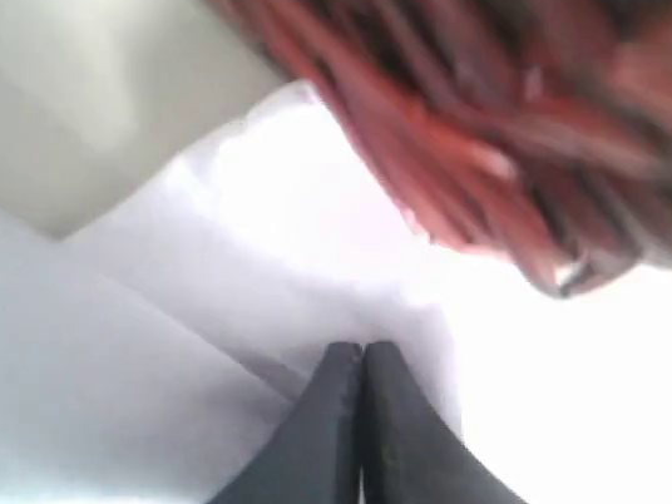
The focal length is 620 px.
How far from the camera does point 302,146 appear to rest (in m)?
0.106

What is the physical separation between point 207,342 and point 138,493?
2.6 centimetres

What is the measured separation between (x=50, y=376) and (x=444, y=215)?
66 mm

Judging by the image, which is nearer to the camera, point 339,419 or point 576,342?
point 339,419

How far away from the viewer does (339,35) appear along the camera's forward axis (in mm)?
86

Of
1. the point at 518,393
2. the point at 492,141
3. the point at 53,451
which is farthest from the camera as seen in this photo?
the point at 518,393

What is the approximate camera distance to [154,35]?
0.098 m

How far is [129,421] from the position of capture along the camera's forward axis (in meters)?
0.104

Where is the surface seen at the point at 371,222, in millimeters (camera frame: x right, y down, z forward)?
(7, -5, 113)

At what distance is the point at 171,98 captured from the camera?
100mm

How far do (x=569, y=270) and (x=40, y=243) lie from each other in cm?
7.8

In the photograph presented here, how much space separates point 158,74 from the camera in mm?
99

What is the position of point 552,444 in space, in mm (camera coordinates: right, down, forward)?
(48, 42, 138)

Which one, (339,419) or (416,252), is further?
(416,252)

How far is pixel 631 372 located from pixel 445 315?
0.184ft

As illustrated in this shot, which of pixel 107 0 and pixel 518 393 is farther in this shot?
pixel 518 393

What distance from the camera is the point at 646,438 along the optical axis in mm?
151

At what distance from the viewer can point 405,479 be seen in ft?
0.245

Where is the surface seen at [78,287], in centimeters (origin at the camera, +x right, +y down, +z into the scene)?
(-4.0, 0.5, 9.9)

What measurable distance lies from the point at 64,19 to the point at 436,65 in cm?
5.6

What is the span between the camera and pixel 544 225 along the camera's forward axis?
83 mm

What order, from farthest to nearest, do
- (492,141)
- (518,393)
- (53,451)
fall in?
1. (518,393)
2. (53,451)
3. (492,141)
